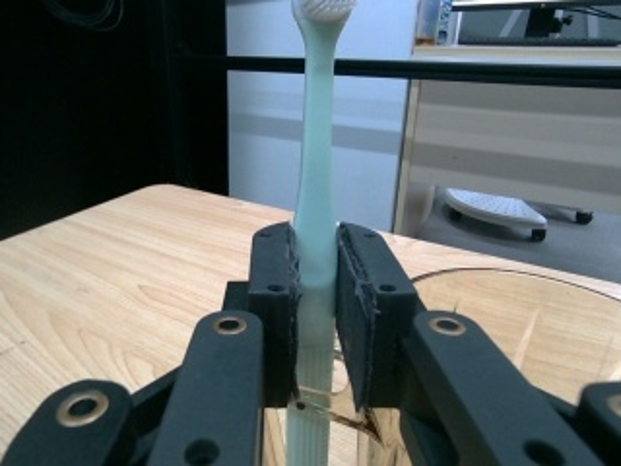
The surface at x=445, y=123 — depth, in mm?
Approximately 1331 millimeters
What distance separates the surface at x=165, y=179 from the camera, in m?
Approximately 1.496 meters
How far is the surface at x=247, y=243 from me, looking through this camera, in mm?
Approximately 364 millimeters
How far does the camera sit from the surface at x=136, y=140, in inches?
Approximately 56.2 inches
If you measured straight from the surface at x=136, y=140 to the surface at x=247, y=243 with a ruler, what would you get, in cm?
Approximately 124.3 centimeters
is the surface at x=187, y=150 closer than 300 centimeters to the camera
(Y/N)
Y
